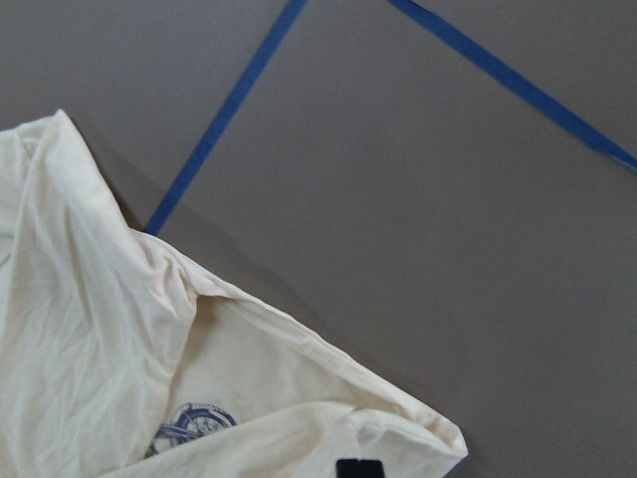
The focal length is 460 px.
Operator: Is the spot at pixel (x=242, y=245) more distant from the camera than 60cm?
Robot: no
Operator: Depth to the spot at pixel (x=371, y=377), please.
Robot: 29.3cm
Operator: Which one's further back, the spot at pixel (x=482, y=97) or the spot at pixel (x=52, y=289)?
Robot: the spot at pixel (x=52, y=289)
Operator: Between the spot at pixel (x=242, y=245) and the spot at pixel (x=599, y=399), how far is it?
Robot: 23.9cm
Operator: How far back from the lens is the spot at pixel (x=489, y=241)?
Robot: 27.7cm
